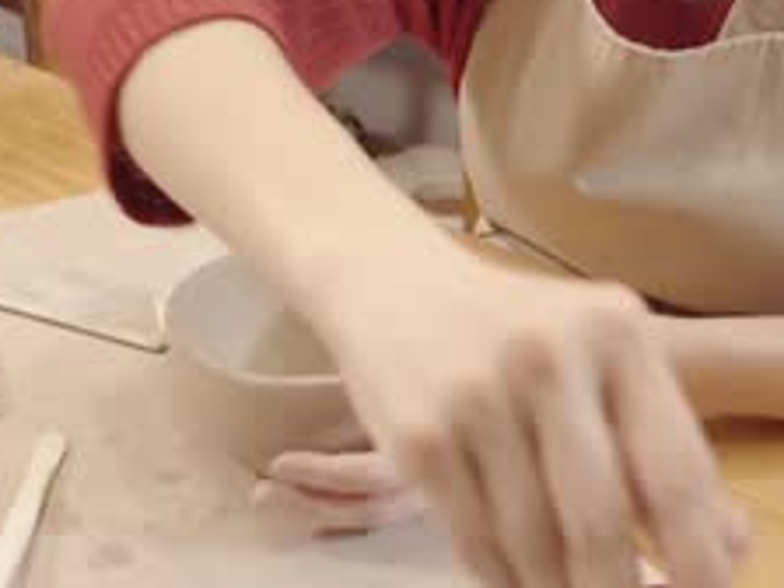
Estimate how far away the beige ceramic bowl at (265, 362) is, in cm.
74.6
